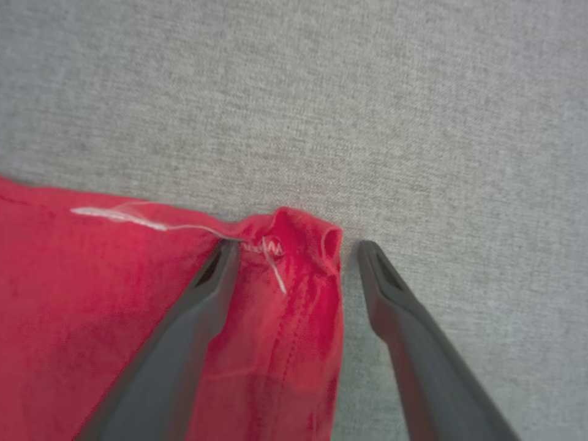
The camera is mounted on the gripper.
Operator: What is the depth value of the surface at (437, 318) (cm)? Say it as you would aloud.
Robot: Ten centimetres
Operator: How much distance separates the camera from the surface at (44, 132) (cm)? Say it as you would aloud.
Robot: Eight centimetres
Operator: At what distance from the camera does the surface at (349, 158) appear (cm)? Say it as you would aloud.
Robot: Ten centimetres
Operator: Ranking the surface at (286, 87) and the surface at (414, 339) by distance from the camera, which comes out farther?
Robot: The surface at (286, 87)
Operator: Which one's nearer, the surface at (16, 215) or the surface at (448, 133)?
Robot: The surface at (16, 215)
